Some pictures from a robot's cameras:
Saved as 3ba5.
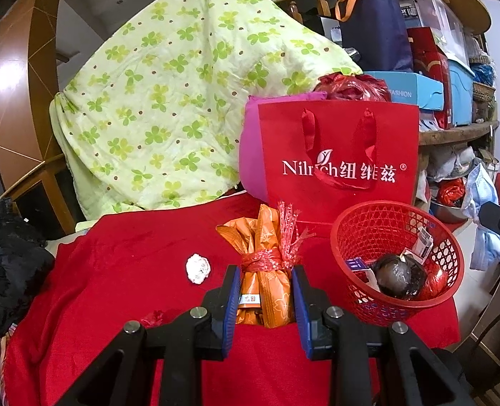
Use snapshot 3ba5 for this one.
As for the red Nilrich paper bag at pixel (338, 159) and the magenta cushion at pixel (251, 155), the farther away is the magenta cushion.
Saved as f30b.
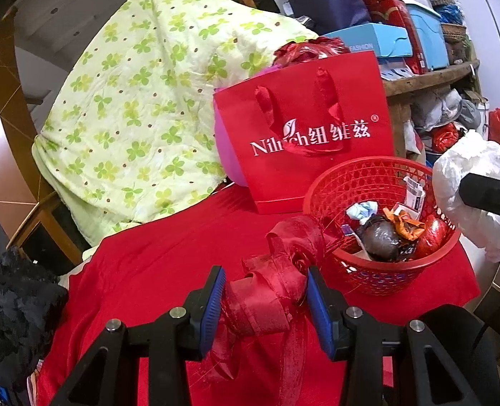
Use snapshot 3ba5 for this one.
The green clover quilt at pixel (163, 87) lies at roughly ninety-five centimetres from the camera.
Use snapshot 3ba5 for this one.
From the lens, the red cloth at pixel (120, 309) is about forty-three centimetres away.
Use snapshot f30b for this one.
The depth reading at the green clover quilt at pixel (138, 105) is ninety-five centimetres.
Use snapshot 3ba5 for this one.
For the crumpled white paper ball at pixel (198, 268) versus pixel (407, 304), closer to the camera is pixel (407, 304).
